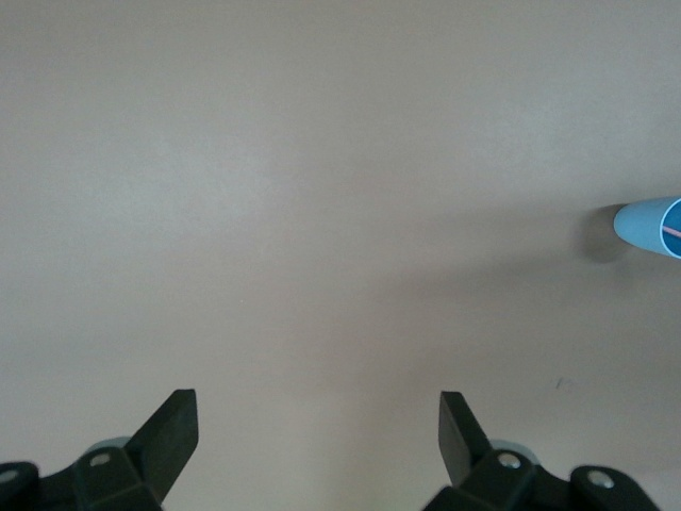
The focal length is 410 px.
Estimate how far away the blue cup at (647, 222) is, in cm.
53.6
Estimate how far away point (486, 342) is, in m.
0.613
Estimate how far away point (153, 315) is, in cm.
60.1
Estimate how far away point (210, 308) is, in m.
0.600
